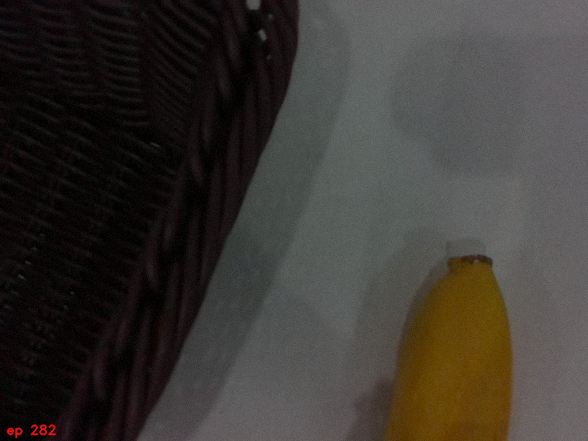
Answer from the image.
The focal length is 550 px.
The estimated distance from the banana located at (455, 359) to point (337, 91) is 4.6 inches.
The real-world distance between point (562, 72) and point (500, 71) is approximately 1.0 inches.
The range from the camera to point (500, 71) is 9.1 inches.
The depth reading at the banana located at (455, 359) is 7.3 inches.
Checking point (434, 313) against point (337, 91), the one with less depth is point (434, 313).
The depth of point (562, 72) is 9.0 inches.
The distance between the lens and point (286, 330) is 8.7 inches.
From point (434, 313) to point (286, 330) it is 2.3 inches.
